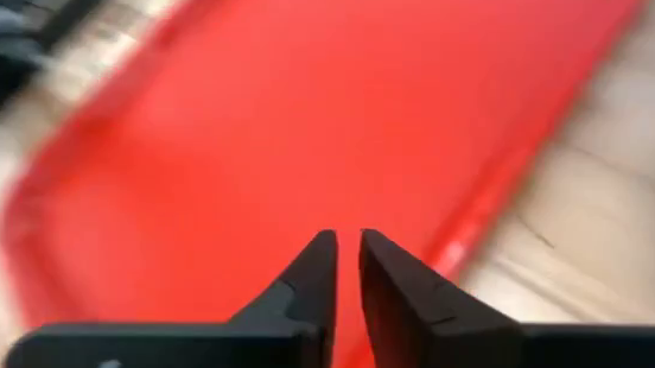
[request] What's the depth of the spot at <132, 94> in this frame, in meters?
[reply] 0.358 meters
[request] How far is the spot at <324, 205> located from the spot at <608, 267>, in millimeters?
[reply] 135 millimeters
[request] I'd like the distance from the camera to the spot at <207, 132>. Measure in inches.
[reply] 11.5 inches
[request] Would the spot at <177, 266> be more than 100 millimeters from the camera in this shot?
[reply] yep
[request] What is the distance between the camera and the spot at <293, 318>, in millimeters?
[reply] 59 millimeters
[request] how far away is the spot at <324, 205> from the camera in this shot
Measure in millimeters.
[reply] 225 millimeters
